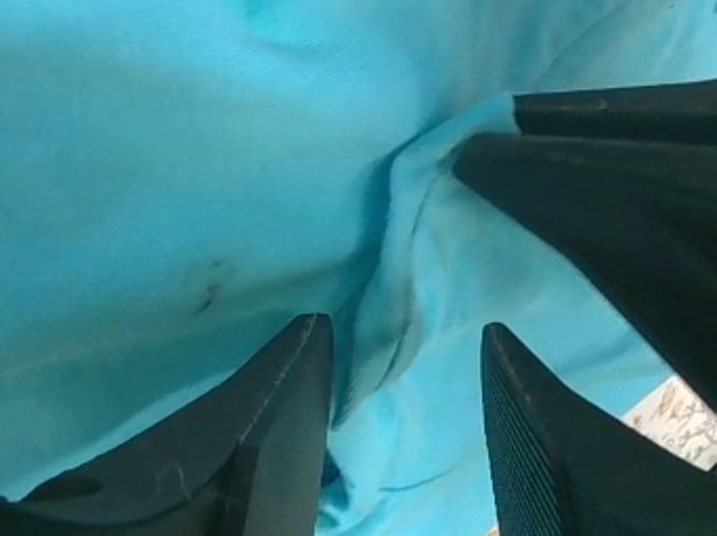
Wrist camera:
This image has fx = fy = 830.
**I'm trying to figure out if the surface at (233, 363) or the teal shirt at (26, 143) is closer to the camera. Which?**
The teal shirt at (26, 143).

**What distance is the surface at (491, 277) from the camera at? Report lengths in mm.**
194 mm.

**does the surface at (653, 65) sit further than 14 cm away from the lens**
Yes.

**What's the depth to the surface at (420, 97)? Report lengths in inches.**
5.9 in.

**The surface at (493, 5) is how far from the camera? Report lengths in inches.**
6.2 in.

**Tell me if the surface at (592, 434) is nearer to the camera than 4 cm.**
No.

